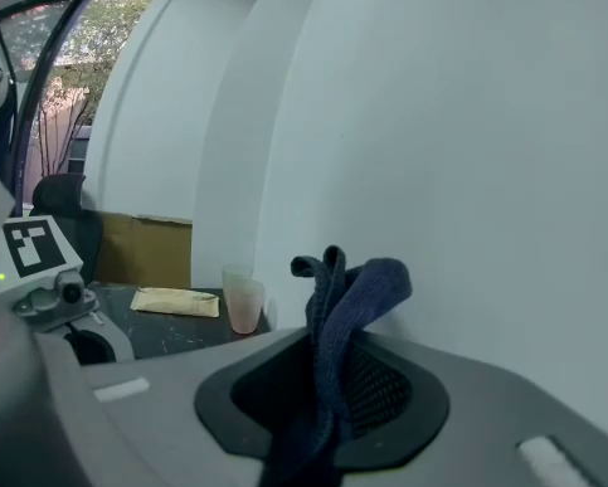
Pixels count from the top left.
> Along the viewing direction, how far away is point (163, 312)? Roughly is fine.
Relative to the camera, point (163, 312) sits at a depth of 39 centimeters.
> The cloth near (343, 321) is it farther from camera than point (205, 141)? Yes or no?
no
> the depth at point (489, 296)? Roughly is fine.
The depth of point (489, 296) is 7 centimeters.
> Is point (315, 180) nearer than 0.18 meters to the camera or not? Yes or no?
no
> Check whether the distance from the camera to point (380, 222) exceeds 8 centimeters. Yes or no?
yes
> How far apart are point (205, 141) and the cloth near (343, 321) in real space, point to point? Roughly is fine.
A straight line from point (205, 141) to the cloth near (343, 321) would be 61 centimeters long.
